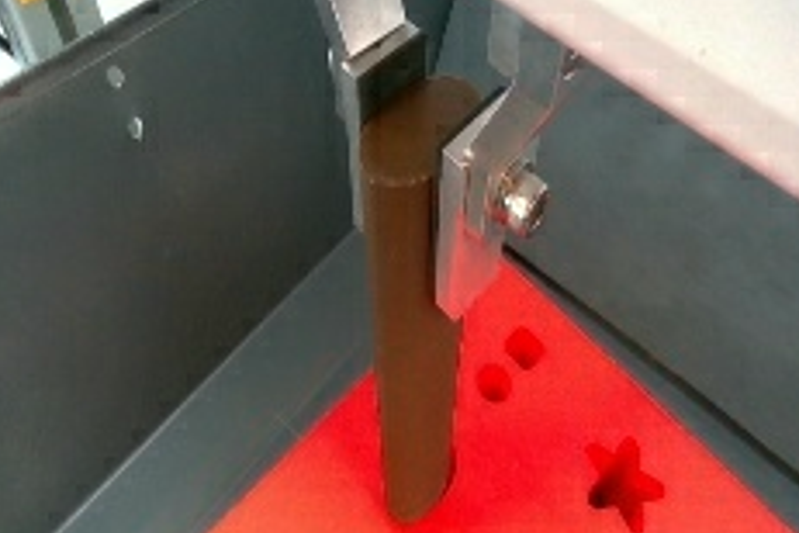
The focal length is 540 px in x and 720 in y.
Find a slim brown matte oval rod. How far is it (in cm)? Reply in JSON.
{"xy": [416, 344], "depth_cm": 15.1}
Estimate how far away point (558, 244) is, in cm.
36.7
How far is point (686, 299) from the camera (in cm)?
33.0
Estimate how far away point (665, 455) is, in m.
0.26
